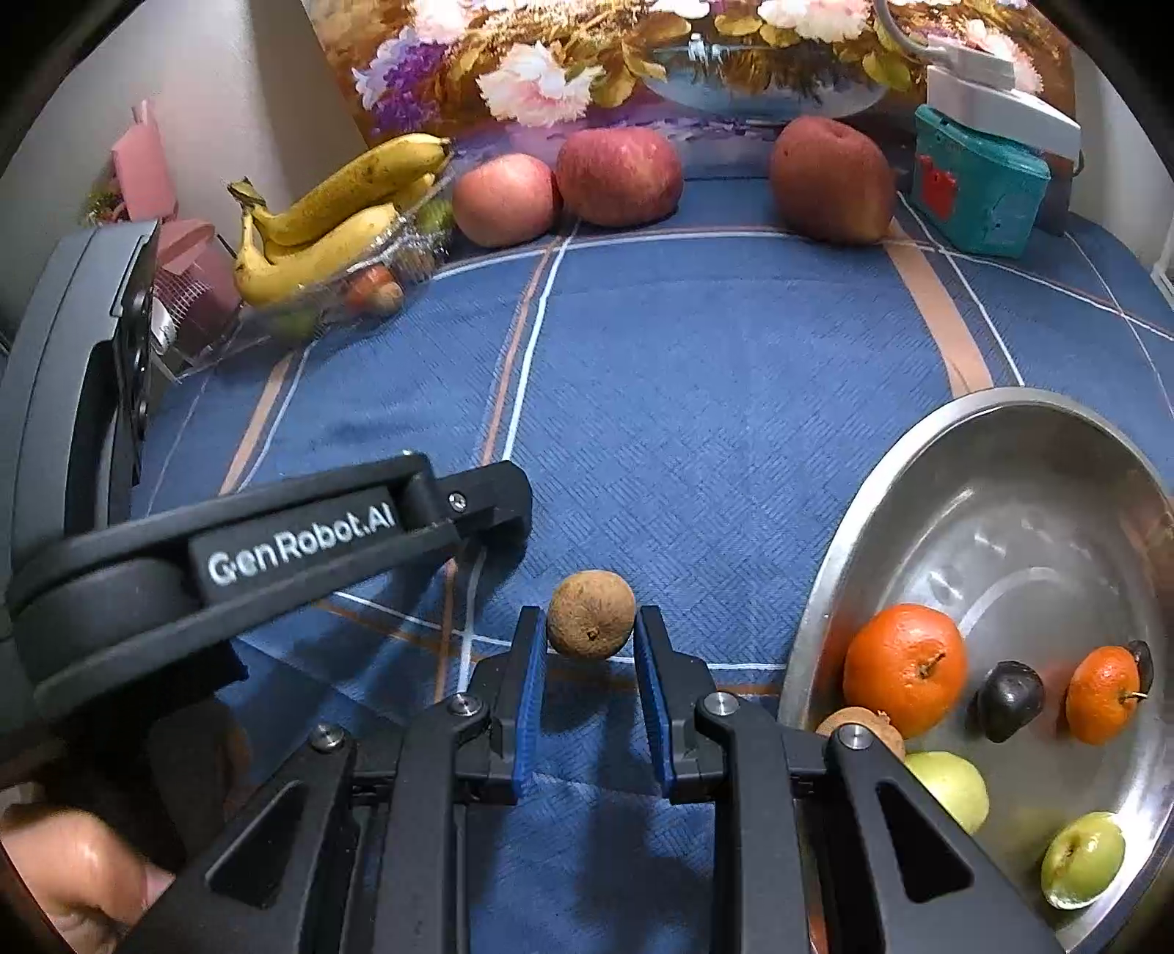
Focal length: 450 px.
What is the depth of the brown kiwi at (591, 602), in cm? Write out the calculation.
Real size ~ 2.5 cm
Edges: (585, 658), (596, 569)
Size in pixels = sqrt((596 - 585)**2 + (658 - 569)**2) = 90 px
Depth = focal length * real size / size in pixels = 450 * 2.5 / 90 = 12.5 cm
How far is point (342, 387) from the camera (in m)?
0.25
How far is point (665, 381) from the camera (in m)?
0.18
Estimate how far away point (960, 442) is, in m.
0.11
